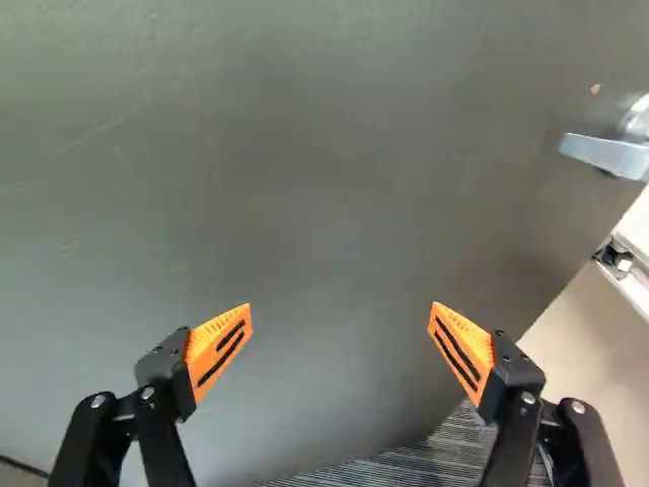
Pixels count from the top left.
> which is deeper the spot at x=426, y=473 or the spot at x=479, y=366
The spot at x=426, y=473
> What's the depth of the spot at x=557, y=371 in this frame?
84.1 cm
> Tell me if the ridged strip @ x=437, y=458 is nearer to the camera than 150 cm. (Y/N)
Y
> hey which is further back, the spot at x=120, y=419 or the spot at x=395, y=466
The spot at x=395, y=466
> i need the depth for the spot at x=142, y=436
8.8 cm
> Range to the spot at x=594, y=381?
71.1 cm
